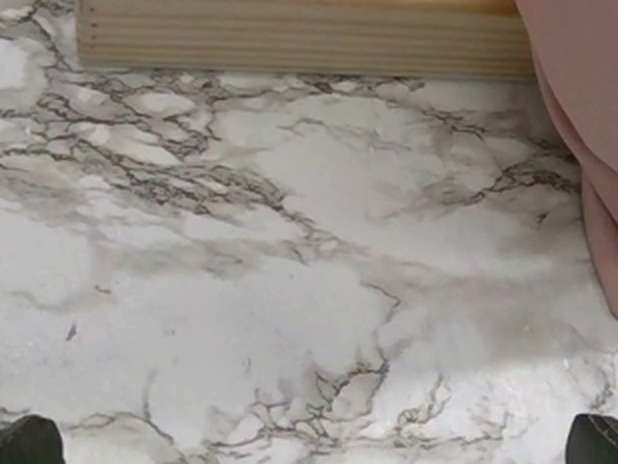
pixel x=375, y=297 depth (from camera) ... 35.3 cm.
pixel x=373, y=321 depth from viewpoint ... 34.9 cm.
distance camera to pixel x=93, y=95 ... 35.2 cm.
